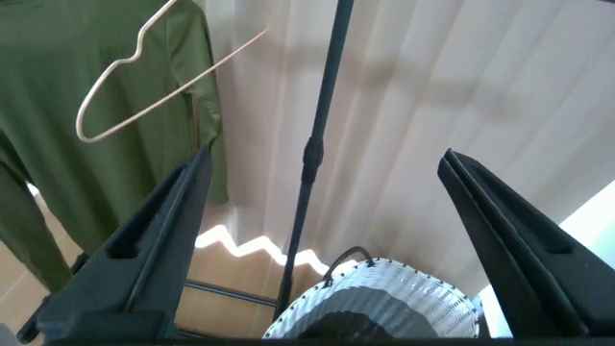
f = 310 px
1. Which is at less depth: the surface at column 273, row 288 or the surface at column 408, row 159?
surface at column 408, row 159
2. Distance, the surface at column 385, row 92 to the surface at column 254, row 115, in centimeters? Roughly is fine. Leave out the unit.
34
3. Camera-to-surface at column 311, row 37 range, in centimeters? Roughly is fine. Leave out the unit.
66
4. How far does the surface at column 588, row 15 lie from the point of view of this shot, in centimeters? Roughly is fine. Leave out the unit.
58
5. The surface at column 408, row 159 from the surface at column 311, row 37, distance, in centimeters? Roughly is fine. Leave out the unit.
44
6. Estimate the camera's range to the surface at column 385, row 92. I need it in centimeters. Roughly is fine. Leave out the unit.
75
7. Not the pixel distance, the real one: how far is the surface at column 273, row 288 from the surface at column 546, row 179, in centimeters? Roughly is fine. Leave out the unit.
93
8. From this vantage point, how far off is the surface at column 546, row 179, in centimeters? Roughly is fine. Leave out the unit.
83
